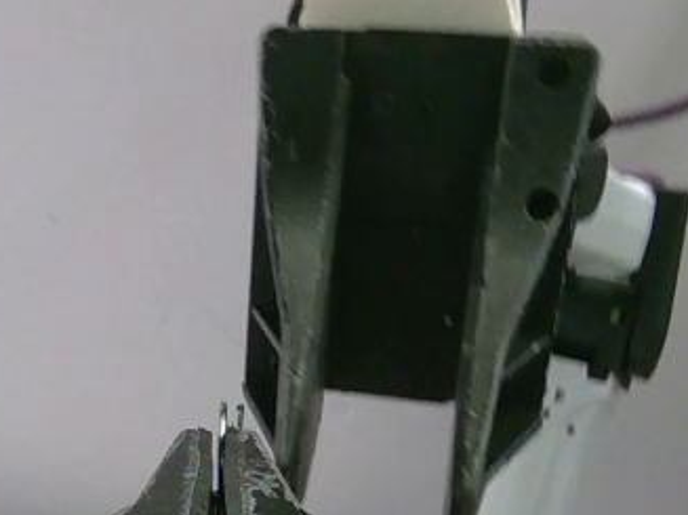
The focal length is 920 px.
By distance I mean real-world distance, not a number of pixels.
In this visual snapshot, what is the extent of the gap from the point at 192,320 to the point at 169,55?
0.772 ft

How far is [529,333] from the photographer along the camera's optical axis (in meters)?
0.232

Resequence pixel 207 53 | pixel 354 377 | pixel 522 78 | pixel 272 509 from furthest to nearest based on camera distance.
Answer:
pixel 207 53 > pixel 354 377 > pixel 522 78 > pixel 272 509

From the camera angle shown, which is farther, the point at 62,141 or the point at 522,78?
the point at 62,141

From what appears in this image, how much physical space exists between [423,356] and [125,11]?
1.986ft

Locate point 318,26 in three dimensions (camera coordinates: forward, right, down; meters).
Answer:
(0.239, -0.007, -0.058)

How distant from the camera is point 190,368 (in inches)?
33.20

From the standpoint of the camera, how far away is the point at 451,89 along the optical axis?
24.1 cm

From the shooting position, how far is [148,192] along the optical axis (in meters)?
0.808

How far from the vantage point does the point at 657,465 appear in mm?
835

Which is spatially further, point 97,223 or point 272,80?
point 97,223

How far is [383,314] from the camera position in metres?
0.254

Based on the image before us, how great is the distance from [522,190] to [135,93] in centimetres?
62.0

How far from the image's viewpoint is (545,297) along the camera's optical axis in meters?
0.242

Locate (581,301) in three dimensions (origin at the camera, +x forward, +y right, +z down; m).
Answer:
(0.563, 0.139, 0.027)

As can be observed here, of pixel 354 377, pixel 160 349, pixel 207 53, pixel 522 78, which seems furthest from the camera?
pixel 160 349

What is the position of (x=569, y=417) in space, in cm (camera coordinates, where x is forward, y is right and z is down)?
(53.3, 12.7, 9.2)

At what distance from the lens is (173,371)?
0.844m

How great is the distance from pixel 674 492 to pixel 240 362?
0.408 m

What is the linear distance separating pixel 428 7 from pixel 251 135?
0.553 m

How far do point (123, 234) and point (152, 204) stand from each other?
40 millimetres

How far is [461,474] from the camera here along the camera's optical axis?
0.627 ft

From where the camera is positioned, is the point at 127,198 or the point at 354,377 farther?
the point at 127,198
